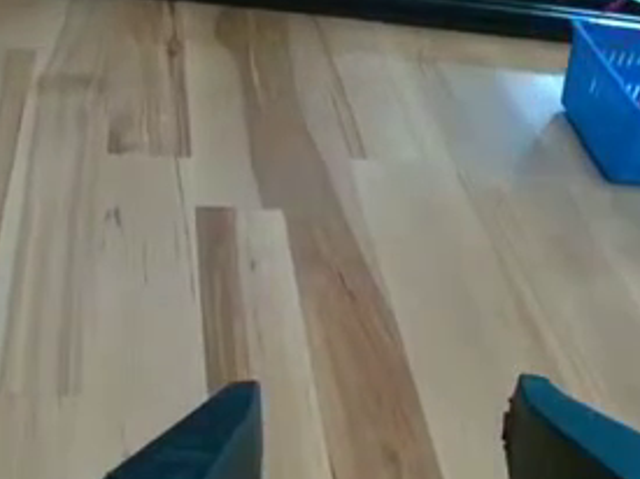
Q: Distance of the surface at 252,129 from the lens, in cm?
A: 43.6 cm.
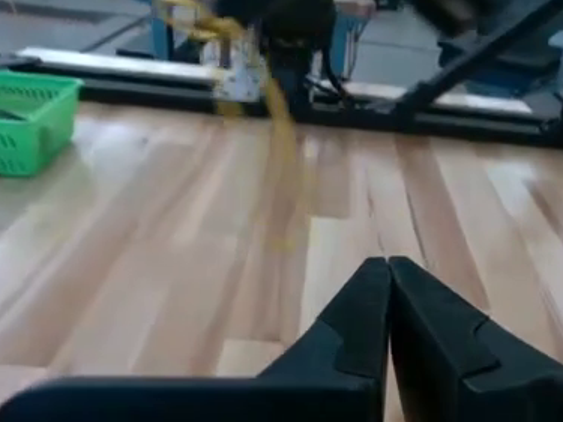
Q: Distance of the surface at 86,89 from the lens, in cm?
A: 60.8 cm.
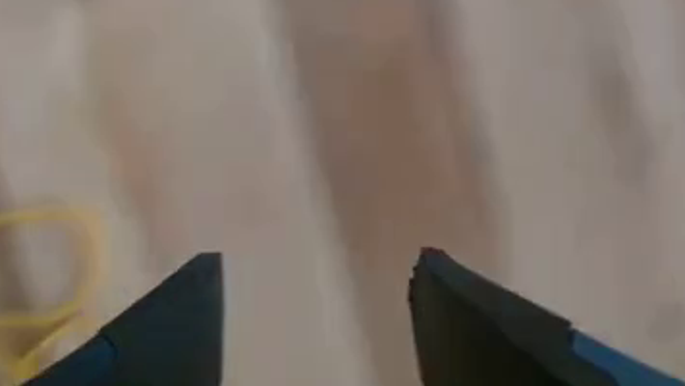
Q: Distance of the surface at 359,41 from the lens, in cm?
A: 16.4 cm.
